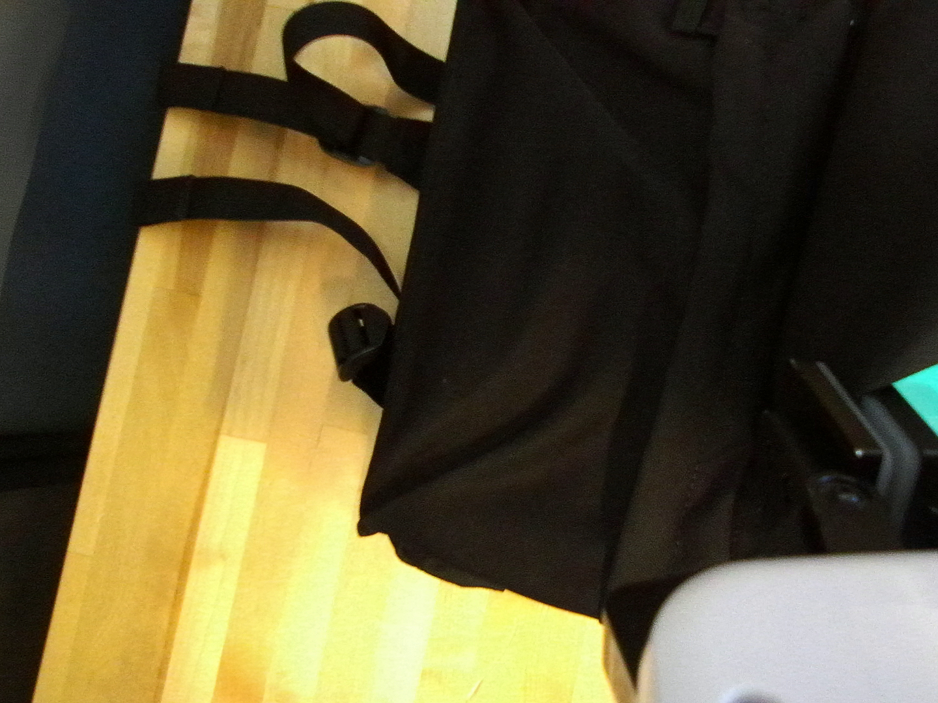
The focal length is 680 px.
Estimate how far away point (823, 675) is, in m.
0.068
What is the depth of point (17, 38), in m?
0.461
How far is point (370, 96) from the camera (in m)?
0.385
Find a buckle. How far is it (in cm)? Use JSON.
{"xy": [360, 342], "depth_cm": 32.4}
